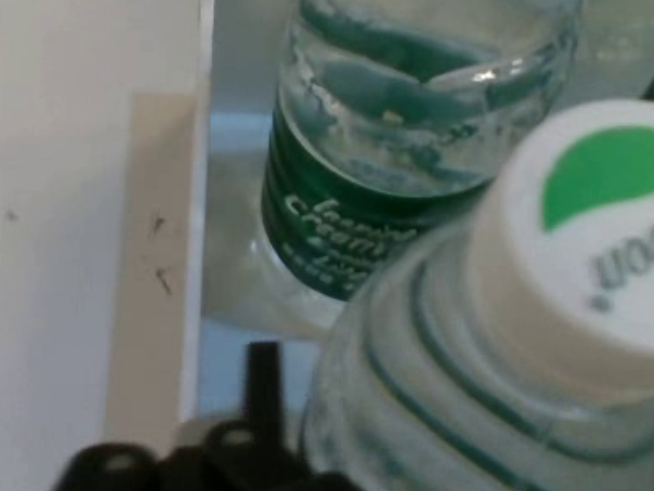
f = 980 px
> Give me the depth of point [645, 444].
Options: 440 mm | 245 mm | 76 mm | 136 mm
136 mm
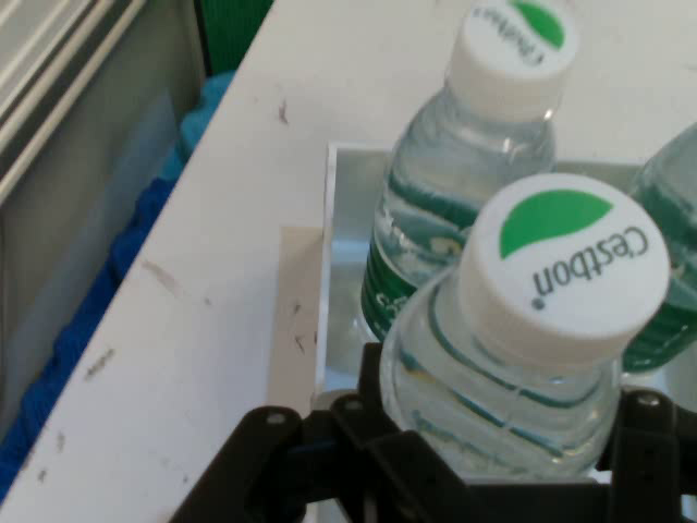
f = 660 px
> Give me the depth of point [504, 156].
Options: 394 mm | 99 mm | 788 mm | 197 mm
197 mm
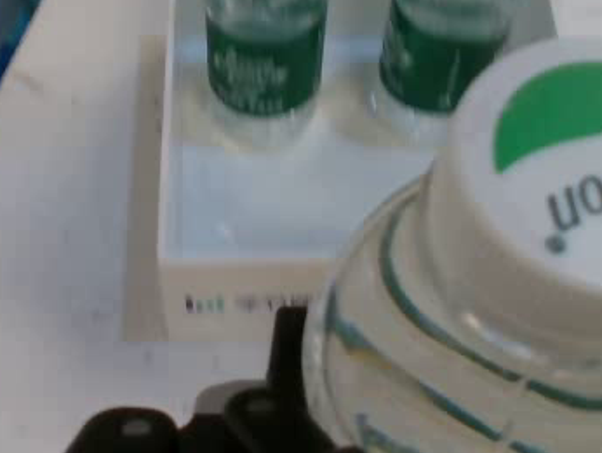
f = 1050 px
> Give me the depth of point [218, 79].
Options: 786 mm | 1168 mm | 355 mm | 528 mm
528 mm
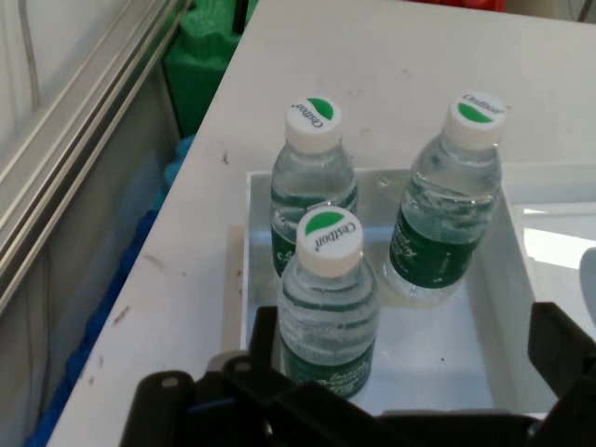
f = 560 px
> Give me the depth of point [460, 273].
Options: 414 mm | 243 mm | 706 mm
414 mm
